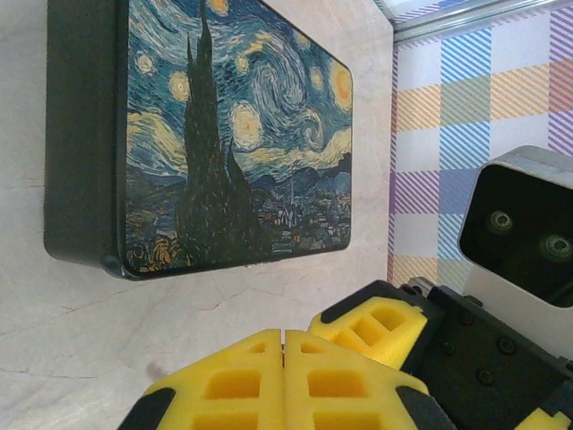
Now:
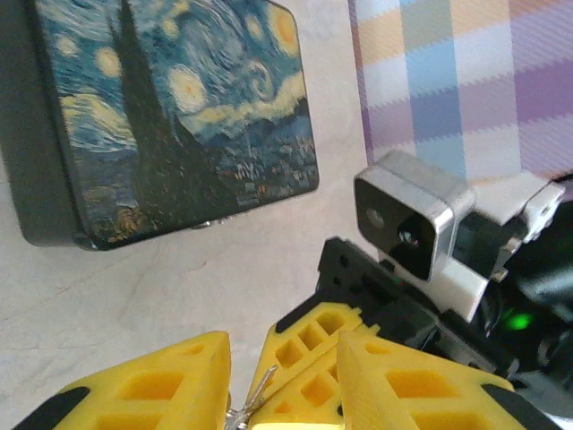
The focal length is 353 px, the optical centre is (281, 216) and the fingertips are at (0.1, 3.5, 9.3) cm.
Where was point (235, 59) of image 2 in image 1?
[295, 105]
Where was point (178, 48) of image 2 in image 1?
[246, 85]
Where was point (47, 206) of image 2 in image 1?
[83, 221]
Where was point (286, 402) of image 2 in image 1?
out of view
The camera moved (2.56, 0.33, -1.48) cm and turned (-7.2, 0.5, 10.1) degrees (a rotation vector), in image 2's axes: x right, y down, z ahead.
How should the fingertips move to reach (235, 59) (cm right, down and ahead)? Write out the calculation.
In image 1: (295, 105)
Lens distortion: small
With the camera's turn undone = (295, 105) rotated by (7.2, -0.5, -10.1) degrees = (268, 54)
Parallax in x = 268 - 235 = 33 px
Pixels from centre = 268 - 281 = -13 px
Depth = (focal length * move right - pixels from centre * move ahead) / parallax = (353 * 2.56 - (-13) * (-1.48)) / 33 = (903.68 - 19.24) / 33 = 884.44 / 33 = 26.8 cm
Right of the camera = (x - centre x) * depth / focal length = (235 - 281) * 26.8 / 353 = -3.5 cm
Down from the camera = (y - centre y) * depth / focal length = (59 - 216) * 26.8 / 353 = -11.9 cm
From the fingertips = (right, down, depth) - fingertips = (-3.5, -11.9, 26.8) - (0.1, 3.5, 9.3) = (-3.6, -15.4, 17.5) cm
Between the fingers? no
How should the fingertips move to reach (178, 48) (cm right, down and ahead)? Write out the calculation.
In image 1: (246, 85)
Lens distortion: small
With the camera's turn undone = (246, 85) rotated by (7.2, -0.5, -10.1) degrees = (213, 41)
Parallax in x = 213 - 178 = 35 px
Pixels from centre = 213 - 281 = -68 px
Depth = (focal length * move right - pixels from centre * move ahead) / parallax = (353 * 2.56 - (-68) * (-1.48)) / 35 = (903.68 - 100.64) / 35 = 803.04 / 35 = 22.9 cm
Right of the camera = (x - centre x) * depth / focal length = (178 - 281) * 22.9 / 353 = -6.7 cm
Down from the camera = (y - centre y) * depth / focal length = (48 - 216) * 22.9 / 353 = -10.9 cm
From the fingertips = (right, down, depth) - fingertips = (-6.7, -10.9, 22.9) - (0.1, 3.5, 9.3) = (-6.8, -14.4, 13.6) cm
Between the fingers? no
